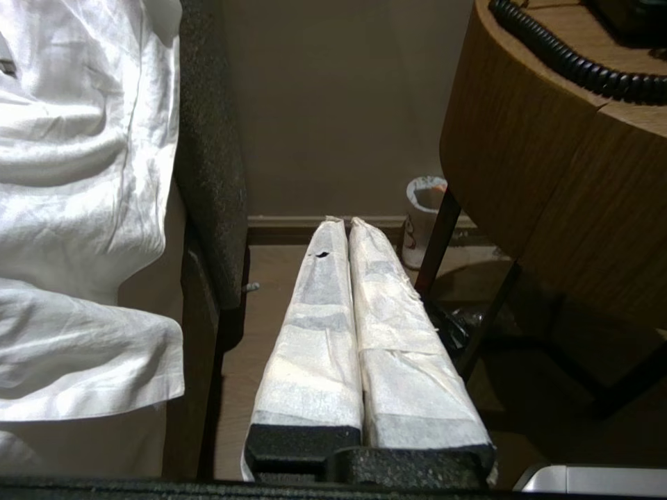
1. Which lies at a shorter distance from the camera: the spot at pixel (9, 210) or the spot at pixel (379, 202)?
The spot at pixel (9, 210)
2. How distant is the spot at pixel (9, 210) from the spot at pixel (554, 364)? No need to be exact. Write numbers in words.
Thirty-four inches
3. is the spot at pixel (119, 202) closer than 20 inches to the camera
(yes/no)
Yes
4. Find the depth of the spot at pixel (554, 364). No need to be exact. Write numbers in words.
Thirty-two inches
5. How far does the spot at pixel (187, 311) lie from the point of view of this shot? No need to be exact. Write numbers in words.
Twenty-one inches
